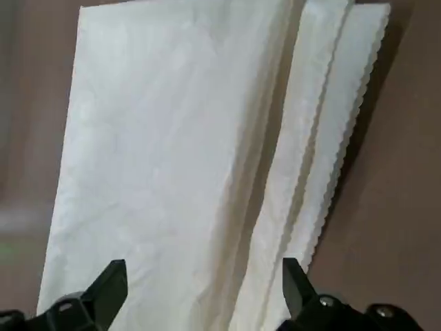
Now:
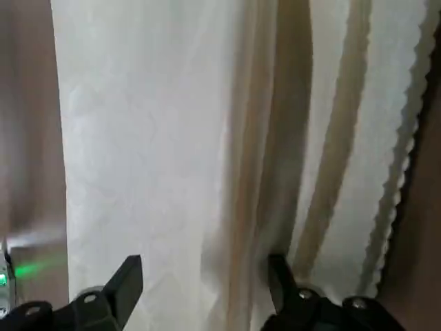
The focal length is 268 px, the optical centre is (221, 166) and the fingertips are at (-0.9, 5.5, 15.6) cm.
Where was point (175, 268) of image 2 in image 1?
[160, 265]
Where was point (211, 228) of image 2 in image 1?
[204, 239]
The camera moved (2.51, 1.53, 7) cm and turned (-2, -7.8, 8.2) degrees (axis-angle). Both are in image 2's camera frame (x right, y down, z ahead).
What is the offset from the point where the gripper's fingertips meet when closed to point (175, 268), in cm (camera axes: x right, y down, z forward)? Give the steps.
Same point in image 1: (160, 265)
Lens distortion: small
Without the rotation = (160, 265) rotated by (2, 7.8, -8.2) degrees = (211, 258)
Disparity in x = 211 - 175 = 36 px
Pixels from centre = 211 - 221 = -10 px
Depth = (focal length × move right - pixels from centre × move ahead) / disparity = (268 × 2.51 - (-10) × 7) / 36 = (672.68 - (-70)) / 36 = 742.68 / 36 = 20.6 cm
Right of the camera = (x - centre x) × depth / focal length = (175 - 221) × 20.6 / 268 = -3.5 cm
Down from the camera = (y - centre y) × depth / focal length = (268 - 166) × 20.6 / 268 = 7.8 cm
From the fingertips = (right, down, depth) - fingertips = (-3.5, 7.8, 20.6) - (-0.9, 5.5, 15.6) = (-2.6, 2.3, 5.0) cm
Between the fingers? no
